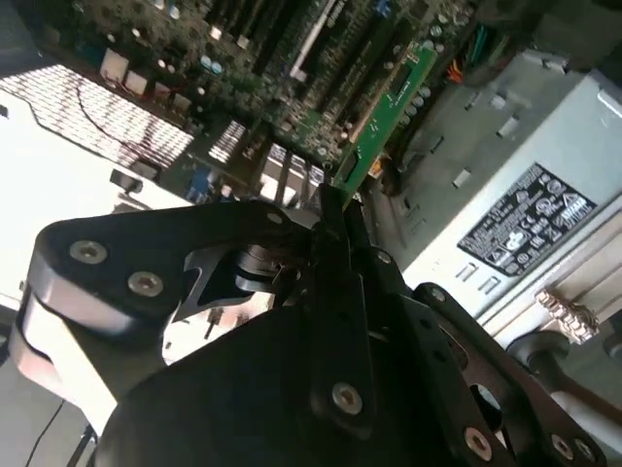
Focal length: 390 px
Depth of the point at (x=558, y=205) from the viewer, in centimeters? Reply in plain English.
The point at (x=558, y=205) lies at roughly 21.9 centimeters from the camera.
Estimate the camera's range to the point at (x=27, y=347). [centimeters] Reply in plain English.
The point at (x=27, y=347) appears at a camera distance of 8.1 centimeters.
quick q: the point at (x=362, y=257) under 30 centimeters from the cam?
Yes
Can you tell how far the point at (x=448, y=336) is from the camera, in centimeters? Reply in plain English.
From the lens, the point at (x=448, y=336) is about 10.9 centimeters away.
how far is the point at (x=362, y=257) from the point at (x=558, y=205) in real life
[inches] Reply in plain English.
The 3D distance between the point at (x=558, y=205) and the point at (x=362, y=257) comes to 5.9 inches.
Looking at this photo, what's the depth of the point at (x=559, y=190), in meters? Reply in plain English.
The point at (x=559, y=190) has a depth from the camera of 0.214 meters.
